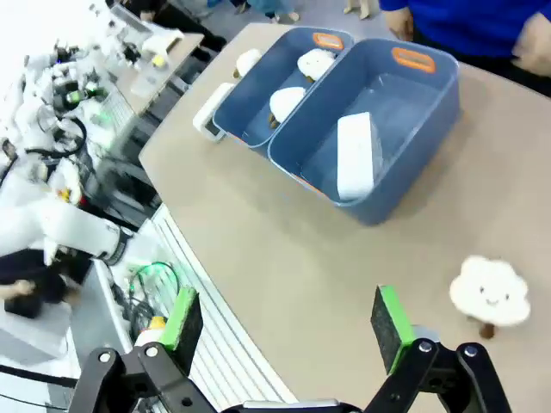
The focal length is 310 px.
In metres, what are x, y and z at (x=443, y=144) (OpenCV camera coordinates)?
(0.249, -0.101, 0.411)

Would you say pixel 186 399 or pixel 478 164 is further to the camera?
pixel 478 164

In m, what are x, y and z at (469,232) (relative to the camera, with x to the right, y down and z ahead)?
(0.249, 0.026, 0.348)

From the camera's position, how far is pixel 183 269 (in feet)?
2.764

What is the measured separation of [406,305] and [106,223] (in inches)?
32.45

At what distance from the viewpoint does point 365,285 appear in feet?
1.325

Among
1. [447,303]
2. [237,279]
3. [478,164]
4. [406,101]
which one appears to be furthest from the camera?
[237,279]

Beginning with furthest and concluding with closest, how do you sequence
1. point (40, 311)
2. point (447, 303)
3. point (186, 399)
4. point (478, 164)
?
point (40, 311) > point (478, 164) > point (447, 303) > point (186, 399)

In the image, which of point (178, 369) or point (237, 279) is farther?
point (237, 279)

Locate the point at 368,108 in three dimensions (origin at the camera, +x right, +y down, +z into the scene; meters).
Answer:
(0.160, -0.180, 0.504)

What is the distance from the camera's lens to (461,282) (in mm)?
304

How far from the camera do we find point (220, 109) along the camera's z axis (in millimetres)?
609

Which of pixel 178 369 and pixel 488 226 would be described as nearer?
pixel 178 369

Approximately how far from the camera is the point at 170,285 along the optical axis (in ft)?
2.792

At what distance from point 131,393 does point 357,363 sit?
34.5 cm

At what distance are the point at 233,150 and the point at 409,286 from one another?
47.1cm

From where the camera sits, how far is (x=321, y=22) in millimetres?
2190

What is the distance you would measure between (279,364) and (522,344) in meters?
0.335

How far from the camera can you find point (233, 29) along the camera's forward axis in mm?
2806

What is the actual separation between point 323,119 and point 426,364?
472mm

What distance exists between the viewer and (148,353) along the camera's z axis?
0.287ft

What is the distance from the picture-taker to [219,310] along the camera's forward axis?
717mm

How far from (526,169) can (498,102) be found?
0.405 ft
